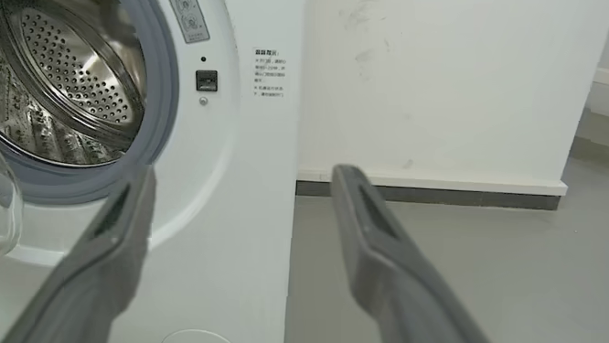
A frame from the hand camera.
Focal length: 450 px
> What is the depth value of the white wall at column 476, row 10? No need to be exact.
approximately 100 cm
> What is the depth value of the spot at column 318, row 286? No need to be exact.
approximately 91 cm
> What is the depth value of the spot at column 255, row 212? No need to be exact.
approximately 51 cm
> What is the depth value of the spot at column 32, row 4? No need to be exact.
approximately 76 cm
